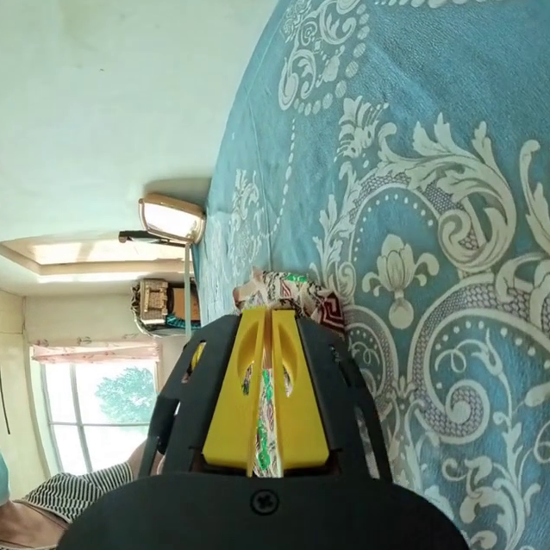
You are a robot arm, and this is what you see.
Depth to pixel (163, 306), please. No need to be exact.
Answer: 333 centimetres.
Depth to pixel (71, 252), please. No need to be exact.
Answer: 228 centimetres.
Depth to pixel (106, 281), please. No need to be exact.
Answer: 329 centimetres.
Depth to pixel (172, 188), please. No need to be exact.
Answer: 143 centimetres.
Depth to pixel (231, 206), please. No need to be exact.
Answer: 85 centimetres.
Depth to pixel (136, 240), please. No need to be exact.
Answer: 205 centimetres.
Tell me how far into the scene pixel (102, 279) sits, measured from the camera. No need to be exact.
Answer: 314 centimetres.
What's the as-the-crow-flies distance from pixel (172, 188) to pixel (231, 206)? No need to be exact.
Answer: 82 centimetres.
